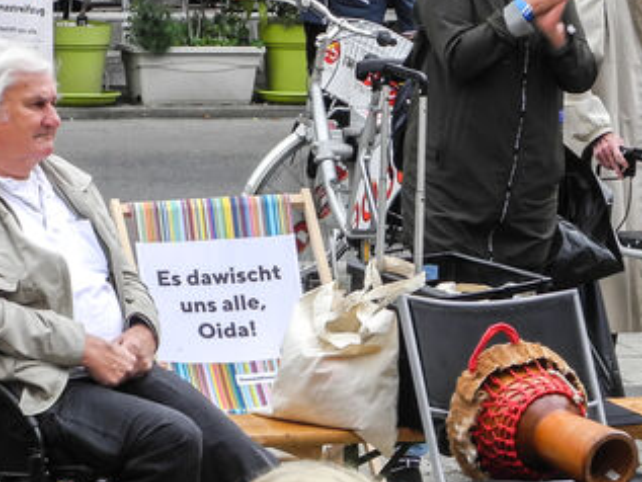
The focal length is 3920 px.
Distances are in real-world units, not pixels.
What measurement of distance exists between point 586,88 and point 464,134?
41 centimetres

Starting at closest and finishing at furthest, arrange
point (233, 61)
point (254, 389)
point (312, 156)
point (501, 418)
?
point (501, 418) → point (254, 389) → point (312, 156) → point (233, 61)

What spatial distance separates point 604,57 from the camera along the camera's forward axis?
47.1 ft

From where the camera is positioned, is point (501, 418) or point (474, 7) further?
point (474, 7)

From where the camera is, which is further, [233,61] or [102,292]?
[233,61]

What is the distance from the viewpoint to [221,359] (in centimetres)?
1203

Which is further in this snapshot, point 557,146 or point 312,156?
point 312,156

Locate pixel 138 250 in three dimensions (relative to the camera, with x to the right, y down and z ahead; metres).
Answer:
(-0.56, 0.03, 12.14)

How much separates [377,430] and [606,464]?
909 millimetres

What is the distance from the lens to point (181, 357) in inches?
470

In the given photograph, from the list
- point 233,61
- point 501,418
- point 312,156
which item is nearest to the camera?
point 501,418

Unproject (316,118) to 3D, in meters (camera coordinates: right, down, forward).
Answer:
(-0.02, -0.55, 17.66)

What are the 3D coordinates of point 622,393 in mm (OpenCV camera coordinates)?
(1107, 561, 14444)

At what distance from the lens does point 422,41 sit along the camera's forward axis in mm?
12627

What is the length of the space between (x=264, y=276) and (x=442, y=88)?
0.85 metres

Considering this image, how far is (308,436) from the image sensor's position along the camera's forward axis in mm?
10439

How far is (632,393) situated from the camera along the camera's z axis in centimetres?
1501

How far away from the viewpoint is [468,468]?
992 cm

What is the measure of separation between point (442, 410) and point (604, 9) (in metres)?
4.28

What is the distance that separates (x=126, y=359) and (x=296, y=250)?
2815 mm

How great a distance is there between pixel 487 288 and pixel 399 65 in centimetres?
137

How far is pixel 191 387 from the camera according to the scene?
1017 centimetres

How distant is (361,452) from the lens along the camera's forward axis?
11768 mm
